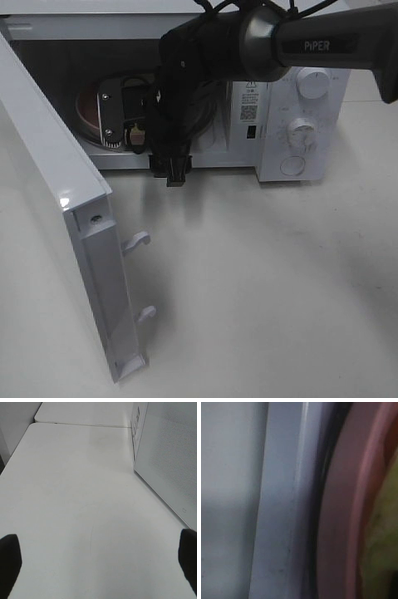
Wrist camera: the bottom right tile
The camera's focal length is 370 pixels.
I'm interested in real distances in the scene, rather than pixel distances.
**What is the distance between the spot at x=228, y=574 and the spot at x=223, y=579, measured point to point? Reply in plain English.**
The segment joining the spot at x=228, y=574 and the spot at x=223, y=579 has a length of 0.003 m.

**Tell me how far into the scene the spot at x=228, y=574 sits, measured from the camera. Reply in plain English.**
The z-distance from the camera to the spot at x=228, y=574 is 0.186 m.

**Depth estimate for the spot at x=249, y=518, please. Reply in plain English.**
The spot at x=249, y=518 lies at roughly 0.190 m from the camera.

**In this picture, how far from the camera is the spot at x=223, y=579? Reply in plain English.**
The depth of the spot at x=223, y=579 is 0.185 m.

